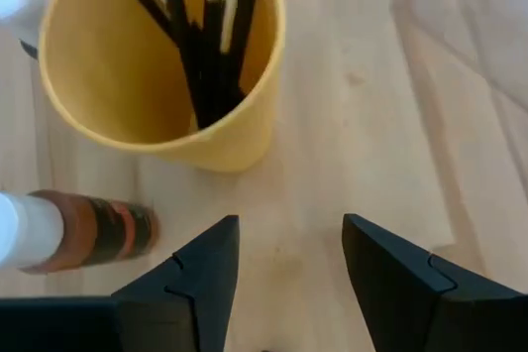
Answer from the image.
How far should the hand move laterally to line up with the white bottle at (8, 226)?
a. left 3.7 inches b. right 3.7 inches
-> a.
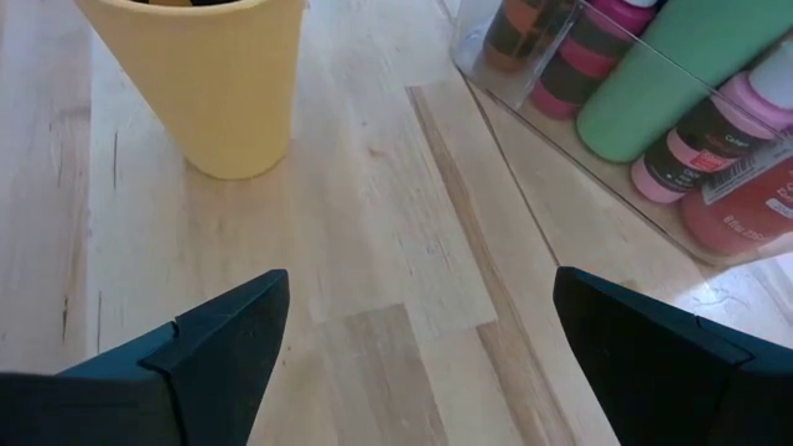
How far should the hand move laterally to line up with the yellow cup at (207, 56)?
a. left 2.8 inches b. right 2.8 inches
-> a.
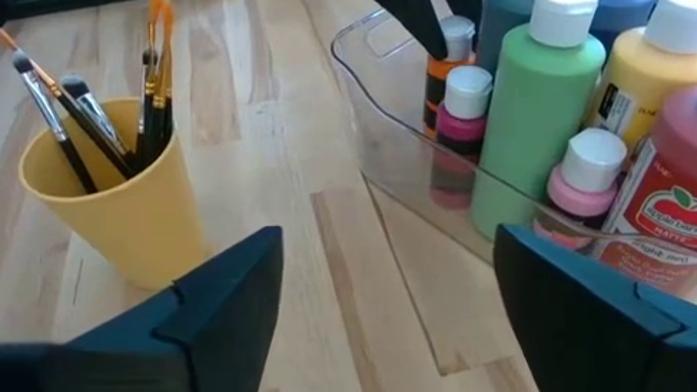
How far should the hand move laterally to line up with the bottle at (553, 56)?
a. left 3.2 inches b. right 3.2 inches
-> b.
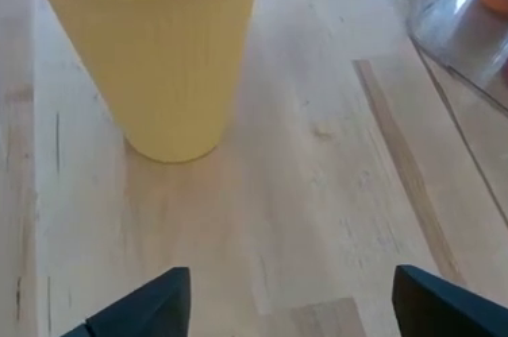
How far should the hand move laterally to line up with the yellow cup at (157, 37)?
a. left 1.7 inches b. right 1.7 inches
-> a.
